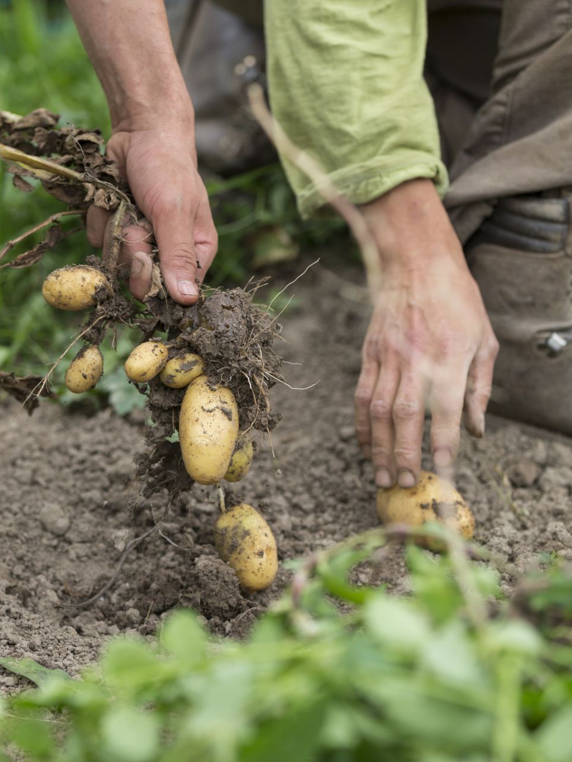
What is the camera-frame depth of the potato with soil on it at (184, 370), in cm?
134.1
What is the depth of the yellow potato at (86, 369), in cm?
135.8
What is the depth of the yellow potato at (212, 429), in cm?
132.1
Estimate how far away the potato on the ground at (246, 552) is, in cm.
137.4
